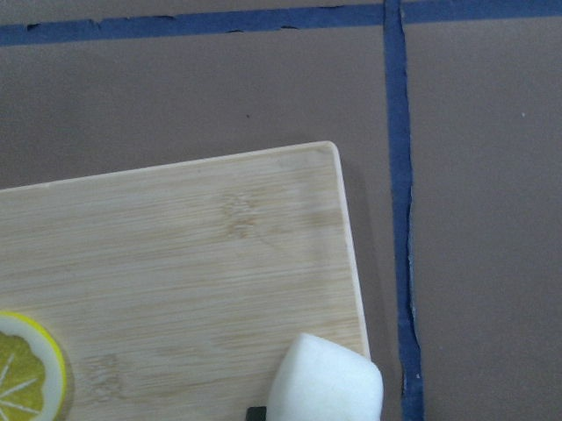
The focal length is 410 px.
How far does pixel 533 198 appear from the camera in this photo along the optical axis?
17.7cm

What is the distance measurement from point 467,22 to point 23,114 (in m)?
0.203

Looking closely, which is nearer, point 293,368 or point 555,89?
point 293,368

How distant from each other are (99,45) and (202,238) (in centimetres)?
10.2

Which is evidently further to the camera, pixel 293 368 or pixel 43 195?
pixel 43 195

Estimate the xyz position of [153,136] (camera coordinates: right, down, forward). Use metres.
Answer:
(-0.057, -0.034, 0.182)

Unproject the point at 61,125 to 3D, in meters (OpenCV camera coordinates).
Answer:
(-0.099, -0.039, 0.183)

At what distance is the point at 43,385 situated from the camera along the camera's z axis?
160 millimetres

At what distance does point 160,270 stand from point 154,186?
0.034m

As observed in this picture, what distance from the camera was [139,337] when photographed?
0.164m

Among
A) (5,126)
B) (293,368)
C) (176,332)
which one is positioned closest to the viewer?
(293,368)

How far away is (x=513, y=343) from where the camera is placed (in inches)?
6.87

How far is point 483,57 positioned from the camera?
18.0 cm

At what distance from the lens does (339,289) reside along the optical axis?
16.2 cm

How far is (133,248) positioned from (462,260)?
0.138m

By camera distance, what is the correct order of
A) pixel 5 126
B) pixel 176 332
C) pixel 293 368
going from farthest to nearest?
1. pixel 5 126
2. pixel 176 332
3. pixel 293 368

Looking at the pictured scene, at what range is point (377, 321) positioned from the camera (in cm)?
17.6

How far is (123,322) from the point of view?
0.164 meters

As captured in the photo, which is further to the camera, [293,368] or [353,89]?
[353,89]

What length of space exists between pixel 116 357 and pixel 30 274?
4.9cm

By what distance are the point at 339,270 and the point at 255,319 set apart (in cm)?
3.9

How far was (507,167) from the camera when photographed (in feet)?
0.582

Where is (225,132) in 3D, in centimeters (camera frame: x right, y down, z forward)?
(-2.5, -3.6, 18.1)
